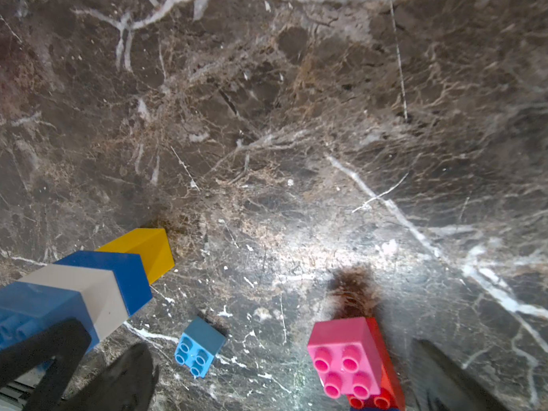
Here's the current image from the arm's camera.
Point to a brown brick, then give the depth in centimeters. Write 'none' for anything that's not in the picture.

none

open gripper how much for the small light-blue brick at (199, 347) (centimeters)? Roughly is fine. Just the number. Write 'none' for anything that's not in the picture.

3

